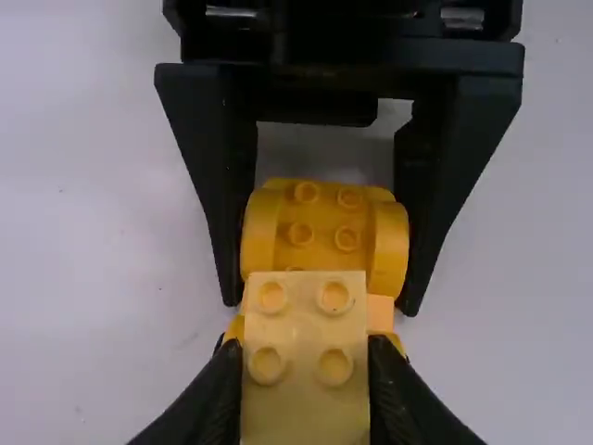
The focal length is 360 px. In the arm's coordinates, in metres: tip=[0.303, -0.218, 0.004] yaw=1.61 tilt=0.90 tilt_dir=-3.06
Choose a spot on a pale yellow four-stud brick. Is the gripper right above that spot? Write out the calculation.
Pale yellow four-stud brick: at (304, 400)
Going straight down, the gripper lands at: (306, 357)
Offset right in the image ≈ 0.000 m
Offset up in the image ≈ -0.010 m
Image right, in the arm's axes = (cos(yaw), sin(yaw)) = (cos(1.61), sin(1.61)) = (-0.039, 0.999)
Image up, in the arm's axes = (-sin(yaw), cos(yaw)) = (-0.999, -0.039)
Move = offset right · image right + offset up · image up = 0.000 · (-0.039, 0.999) + (-0.010) · (-0.999, -0.039) = (0.010, 0.000) m
New position = tip + move = (0.303, -0.218) + (0.010, 0.000) = (0.313, -0.218) m
Length of the move = √(0.010² + 0.000²) = 0.010 m
Lined up (within 0.02 m)? 0.010 < 0.02, so yes
